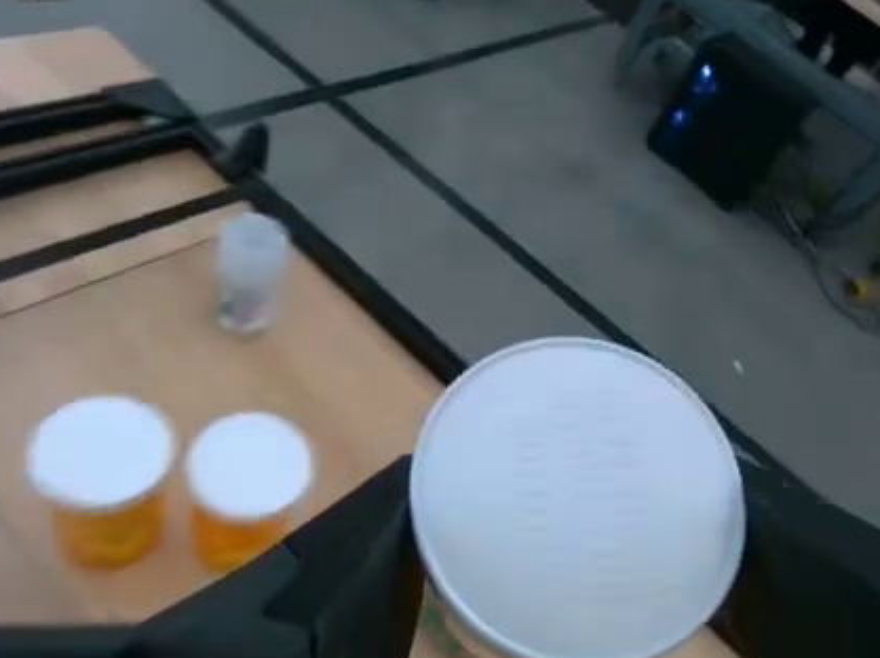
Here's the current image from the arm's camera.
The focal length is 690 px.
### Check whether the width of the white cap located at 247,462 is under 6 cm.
yes

